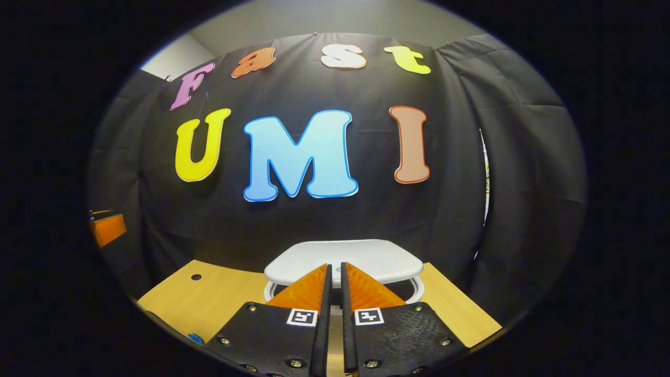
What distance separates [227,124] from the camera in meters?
0.441

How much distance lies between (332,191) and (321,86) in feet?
1.328

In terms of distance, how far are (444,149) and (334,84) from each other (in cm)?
48.1

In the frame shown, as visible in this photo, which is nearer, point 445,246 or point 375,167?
point 375,167

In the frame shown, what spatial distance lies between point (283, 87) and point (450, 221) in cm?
84.2

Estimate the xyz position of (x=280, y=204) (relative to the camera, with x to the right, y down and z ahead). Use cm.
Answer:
(-16.9, 3.9, 49.1)

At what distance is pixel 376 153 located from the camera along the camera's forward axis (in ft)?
1.583

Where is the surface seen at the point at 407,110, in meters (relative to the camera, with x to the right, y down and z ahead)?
(0.243, -0.321, 0.463)

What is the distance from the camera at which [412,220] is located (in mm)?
558

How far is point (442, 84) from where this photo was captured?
0.452 meters

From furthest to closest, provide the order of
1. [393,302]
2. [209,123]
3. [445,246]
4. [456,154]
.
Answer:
[445,246], [456,154], [209,123], [393,302]

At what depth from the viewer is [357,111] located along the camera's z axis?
462 mm

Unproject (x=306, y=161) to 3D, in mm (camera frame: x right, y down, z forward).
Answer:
(-83, -105, 466)

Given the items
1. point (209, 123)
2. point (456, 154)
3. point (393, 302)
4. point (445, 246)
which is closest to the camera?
point (393, 302)

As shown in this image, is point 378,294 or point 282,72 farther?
point 282,72

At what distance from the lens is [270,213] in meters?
0.497

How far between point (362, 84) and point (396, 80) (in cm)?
14.4

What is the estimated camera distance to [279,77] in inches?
17.27

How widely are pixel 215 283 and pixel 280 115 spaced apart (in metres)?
0.752

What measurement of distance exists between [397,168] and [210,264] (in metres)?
0.923

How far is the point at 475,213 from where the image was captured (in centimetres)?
48.2

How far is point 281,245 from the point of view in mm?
525

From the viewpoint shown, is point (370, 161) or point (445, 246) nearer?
point (370, 161)
